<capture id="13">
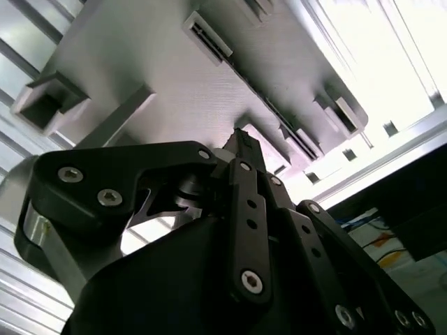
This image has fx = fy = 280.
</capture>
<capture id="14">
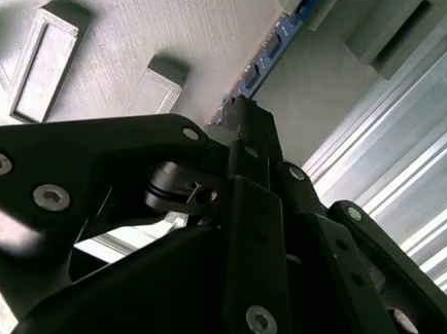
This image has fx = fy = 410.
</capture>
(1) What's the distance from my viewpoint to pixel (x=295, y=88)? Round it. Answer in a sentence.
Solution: I'd say 18 cm.
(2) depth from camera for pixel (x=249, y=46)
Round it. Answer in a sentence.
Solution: It's roughly 17 cm from the lens.
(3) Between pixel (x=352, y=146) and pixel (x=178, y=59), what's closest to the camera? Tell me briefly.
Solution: Pixel (x=178, y=59), it seems.
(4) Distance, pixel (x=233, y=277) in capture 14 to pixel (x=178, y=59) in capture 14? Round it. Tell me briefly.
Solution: About 13 cm.
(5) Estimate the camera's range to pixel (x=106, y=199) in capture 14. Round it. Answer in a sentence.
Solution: I'd estimate 10 cm.
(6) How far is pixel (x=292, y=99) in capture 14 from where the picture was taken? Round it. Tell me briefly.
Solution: Around 19 cm.
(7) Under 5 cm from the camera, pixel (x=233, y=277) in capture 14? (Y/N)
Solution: N.
